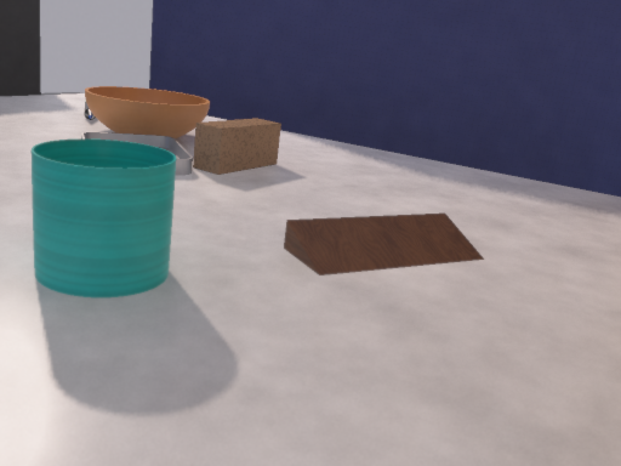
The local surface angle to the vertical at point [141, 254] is 1°.
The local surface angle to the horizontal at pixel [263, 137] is 90°.
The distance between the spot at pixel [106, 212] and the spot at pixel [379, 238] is 197 mm.
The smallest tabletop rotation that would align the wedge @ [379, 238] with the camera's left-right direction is 30°.
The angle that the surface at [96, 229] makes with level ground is 89°.
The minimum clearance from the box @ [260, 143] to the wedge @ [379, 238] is 200 mm.
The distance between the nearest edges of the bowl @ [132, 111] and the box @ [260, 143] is 78 mm.
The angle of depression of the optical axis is 18°.
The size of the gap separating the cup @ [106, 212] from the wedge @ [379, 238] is 86 mm.
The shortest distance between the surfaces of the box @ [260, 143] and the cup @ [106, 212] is 229 mm.
